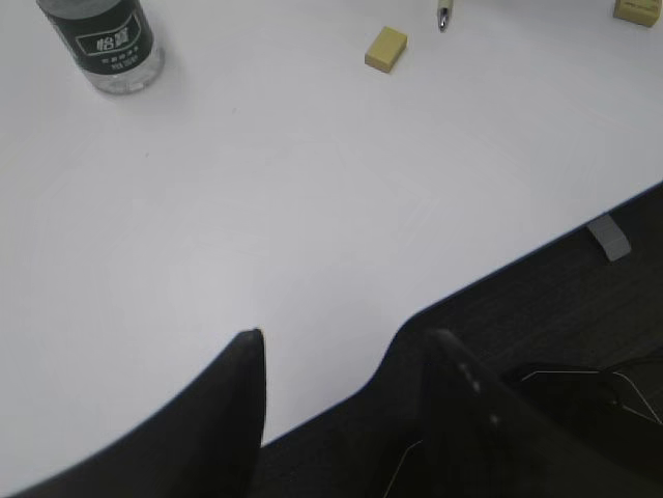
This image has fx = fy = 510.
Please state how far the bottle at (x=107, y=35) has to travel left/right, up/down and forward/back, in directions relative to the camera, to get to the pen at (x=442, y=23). Right 22.9 cm; up 4.3 cm; forward 8.5 cm
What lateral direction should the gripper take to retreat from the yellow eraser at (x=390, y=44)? Left
